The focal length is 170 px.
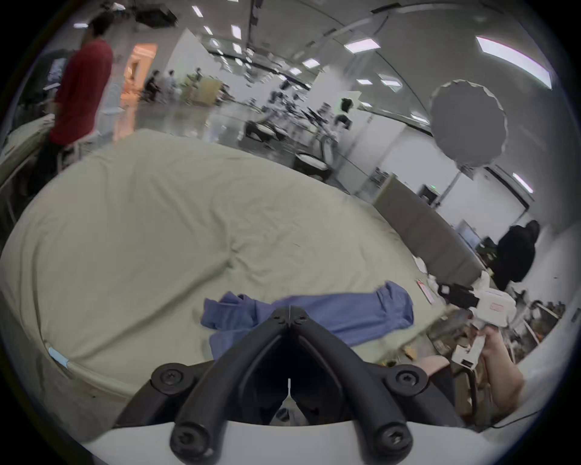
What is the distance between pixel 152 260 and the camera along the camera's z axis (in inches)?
10.61

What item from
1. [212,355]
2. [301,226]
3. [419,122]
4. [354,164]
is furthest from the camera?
[419,122]

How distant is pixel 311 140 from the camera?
4840mm

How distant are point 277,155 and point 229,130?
4.840ft

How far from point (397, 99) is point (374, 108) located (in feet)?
4.433

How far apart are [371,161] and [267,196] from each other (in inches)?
114.42

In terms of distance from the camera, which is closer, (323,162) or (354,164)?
(323,162)

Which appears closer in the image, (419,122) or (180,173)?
(180,173)

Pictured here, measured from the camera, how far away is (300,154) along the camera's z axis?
281.3 cm

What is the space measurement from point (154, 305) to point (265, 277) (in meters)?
0.243

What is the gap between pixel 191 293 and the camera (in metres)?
0.268

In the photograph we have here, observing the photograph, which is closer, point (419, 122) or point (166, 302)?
point (166, 302)

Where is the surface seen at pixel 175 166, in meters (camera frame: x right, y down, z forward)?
(-0.452, -0.262, 0.548)

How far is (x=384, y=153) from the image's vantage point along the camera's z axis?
2549 millimetres

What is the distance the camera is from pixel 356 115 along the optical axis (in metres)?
3.286

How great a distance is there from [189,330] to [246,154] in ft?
3.384

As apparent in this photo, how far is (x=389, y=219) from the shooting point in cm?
131.9

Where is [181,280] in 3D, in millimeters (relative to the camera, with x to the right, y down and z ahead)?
(-206, 89, 276)

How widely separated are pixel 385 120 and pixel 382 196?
7.824 ft

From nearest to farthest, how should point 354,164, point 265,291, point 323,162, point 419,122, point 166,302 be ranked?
point 166,302 < point 265,291 < point 323,162 < point 354,164 < point 419,122

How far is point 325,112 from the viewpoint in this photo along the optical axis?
199.49 inches

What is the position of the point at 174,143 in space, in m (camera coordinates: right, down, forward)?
(-0.619, -0.476, 0.696)

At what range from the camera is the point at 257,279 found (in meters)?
0.367
